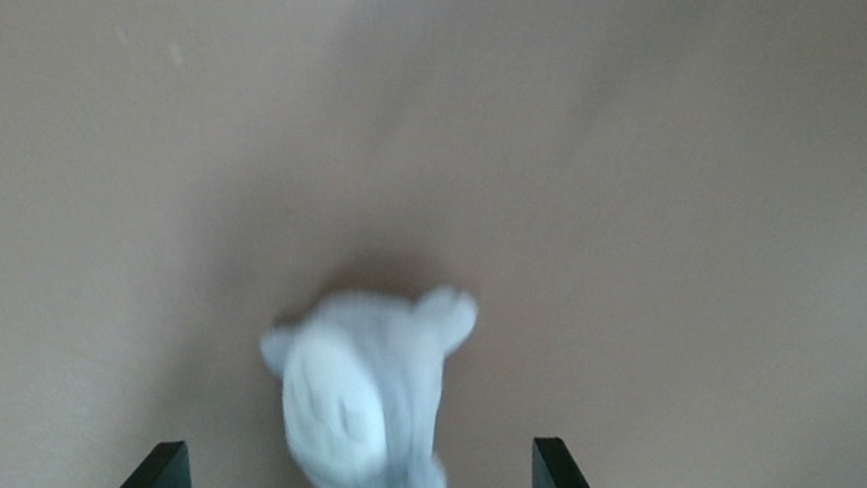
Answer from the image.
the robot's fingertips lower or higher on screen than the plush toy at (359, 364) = lower
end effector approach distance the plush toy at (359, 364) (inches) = 2.8
